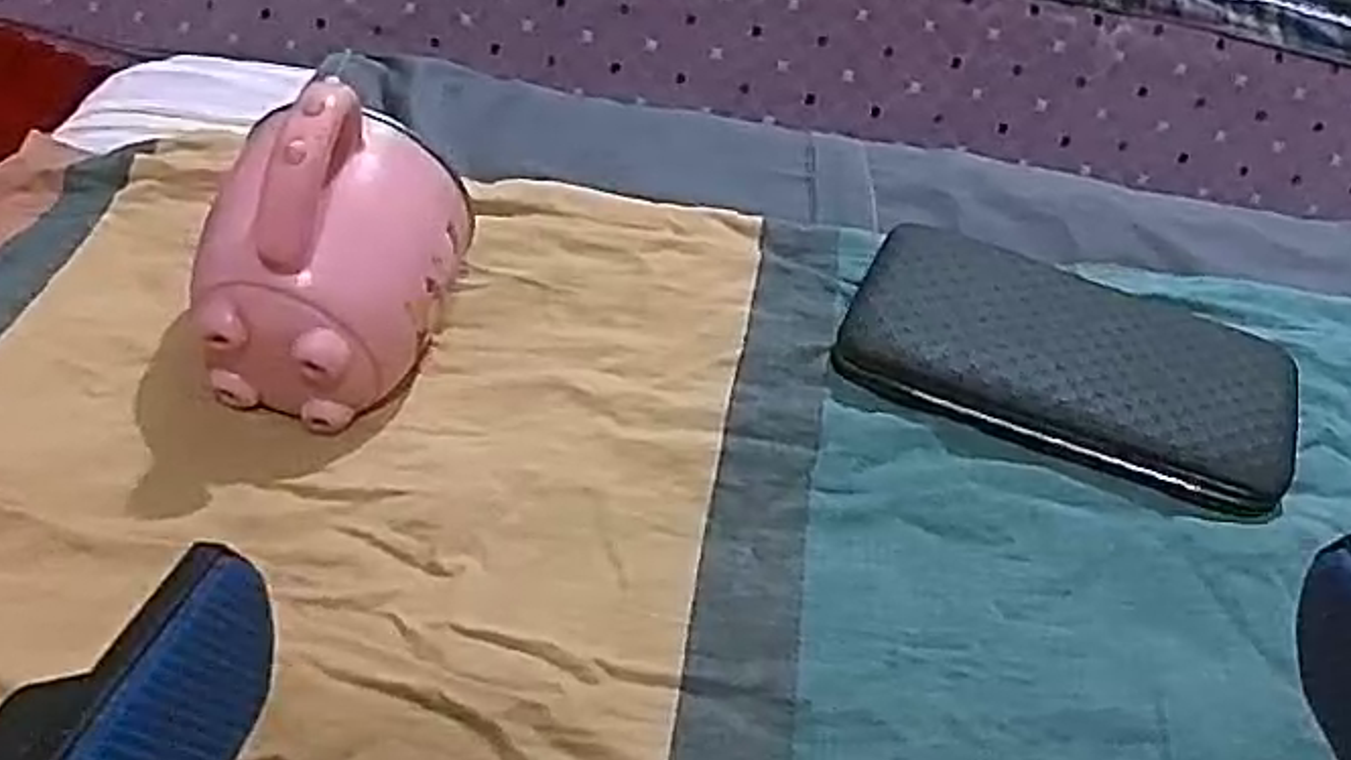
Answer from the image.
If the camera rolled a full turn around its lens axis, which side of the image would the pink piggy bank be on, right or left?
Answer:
left
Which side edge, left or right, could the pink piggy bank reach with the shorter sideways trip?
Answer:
left
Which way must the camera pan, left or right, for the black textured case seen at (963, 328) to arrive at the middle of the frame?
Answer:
right
